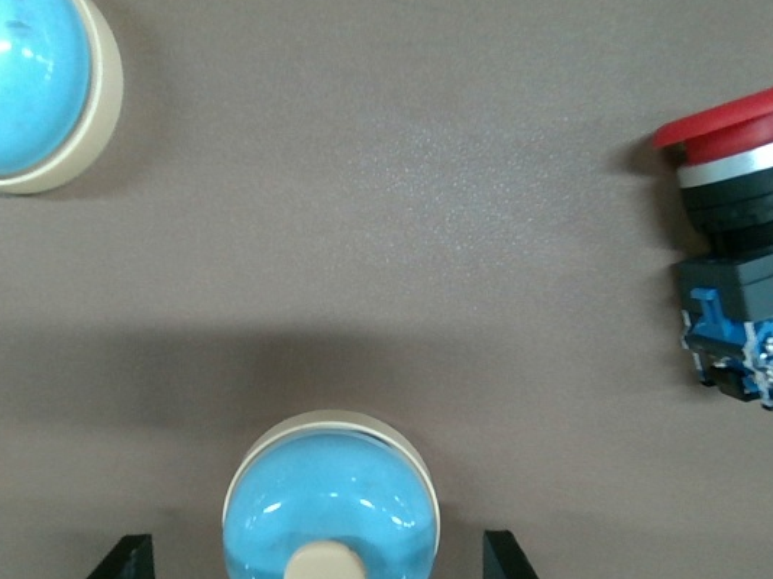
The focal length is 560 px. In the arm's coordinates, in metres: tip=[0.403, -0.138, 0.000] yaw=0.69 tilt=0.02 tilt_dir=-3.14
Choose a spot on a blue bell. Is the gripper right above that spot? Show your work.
Blue bell: pixel (330, 529)
Going straight down, the gripper lands at: (317, 543)
Error right in the picture ≈ 0.006 m
Error up in the picture ≈ 0.016 m
Picture right, in the arm's axes = (cos(yaw), sin(yaw)) = (cos(0.69), sin(0.69)) = (0.771, 0.637)
Picture up, in the arm's axes = (-sin(yaw), cos(yaw)) = (-0.637, 0.771)
Move = error right × picture right + error up × picture up = 0.006 × (0.771, 0.637) + 0.016 × (-0.637, 0.771) = (-0.006, 0.016) m
Goal = tip + move = (0.403, -0.138) + (-0.006, 0.016) = (0.397, -0.122) m
Length of the move = √((-0.006)² + 0.016²) = 0.017 m
Lined up (within 0.02 m)? 0.017 < 0.02, so yes
